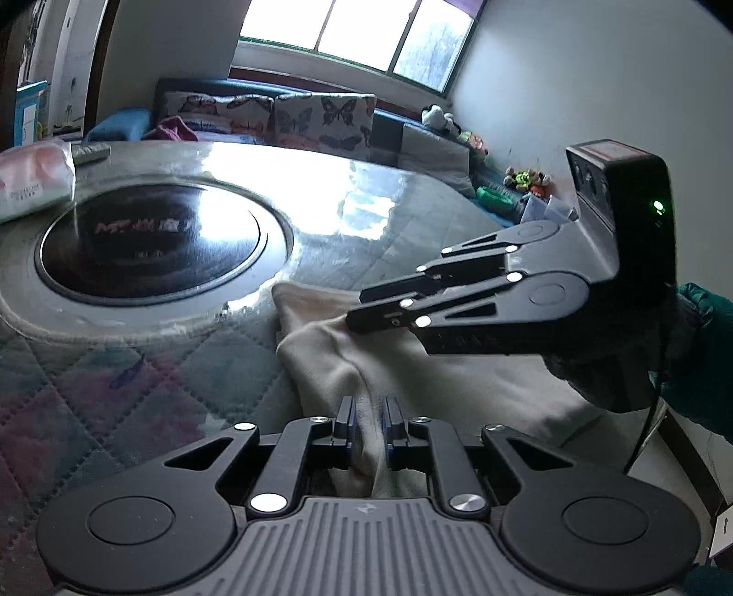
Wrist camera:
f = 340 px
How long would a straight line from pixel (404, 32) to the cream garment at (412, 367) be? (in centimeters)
343.5
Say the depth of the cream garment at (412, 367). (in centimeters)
21.8
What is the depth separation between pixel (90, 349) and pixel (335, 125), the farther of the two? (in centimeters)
162.2
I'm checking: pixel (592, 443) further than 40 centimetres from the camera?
No.
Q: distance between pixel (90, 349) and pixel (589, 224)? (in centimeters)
32.1
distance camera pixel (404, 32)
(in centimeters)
228.4
